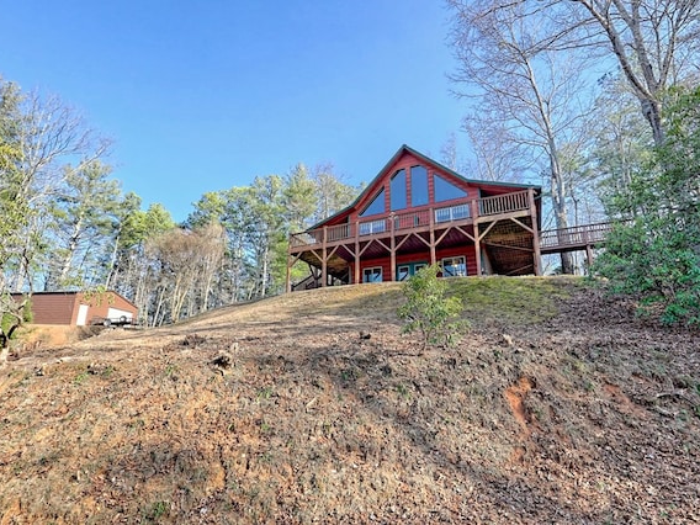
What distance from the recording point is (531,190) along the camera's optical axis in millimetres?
13031

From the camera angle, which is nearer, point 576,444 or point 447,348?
point 576,444

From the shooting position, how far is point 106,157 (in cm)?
1615

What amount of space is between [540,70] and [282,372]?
20925 mm

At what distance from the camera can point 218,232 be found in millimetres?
24117

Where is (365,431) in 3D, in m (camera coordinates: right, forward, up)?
(0.16, 3.81, -1.88)

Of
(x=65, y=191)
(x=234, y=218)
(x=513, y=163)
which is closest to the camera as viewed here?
(x=65, y=191)

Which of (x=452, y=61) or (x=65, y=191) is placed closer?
(x=452, y=61)

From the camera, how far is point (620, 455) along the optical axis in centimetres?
377

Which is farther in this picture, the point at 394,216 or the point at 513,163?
the point at 513,163

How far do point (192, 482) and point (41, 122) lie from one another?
18.7 meters

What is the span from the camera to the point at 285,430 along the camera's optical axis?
3.74m

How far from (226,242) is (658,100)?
2404cm

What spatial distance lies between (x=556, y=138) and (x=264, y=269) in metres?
21.1

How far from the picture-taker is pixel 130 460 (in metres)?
3.29

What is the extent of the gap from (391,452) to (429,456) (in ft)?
1.30

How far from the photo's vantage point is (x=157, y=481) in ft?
10.1

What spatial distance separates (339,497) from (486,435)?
6.05 feet

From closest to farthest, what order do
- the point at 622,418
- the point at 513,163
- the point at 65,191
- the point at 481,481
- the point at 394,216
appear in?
the point at 481,481 < the point at 622,418 < the point at 394,216 < the point at 65,191 < the point at 513,163

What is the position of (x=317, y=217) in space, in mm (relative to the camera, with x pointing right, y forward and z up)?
(-2836, 29166, 3812)

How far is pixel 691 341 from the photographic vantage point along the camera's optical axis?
5.85 meters

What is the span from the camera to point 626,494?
129 inches

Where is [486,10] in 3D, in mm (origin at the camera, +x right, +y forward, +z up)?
(4396, 11343, 8178)
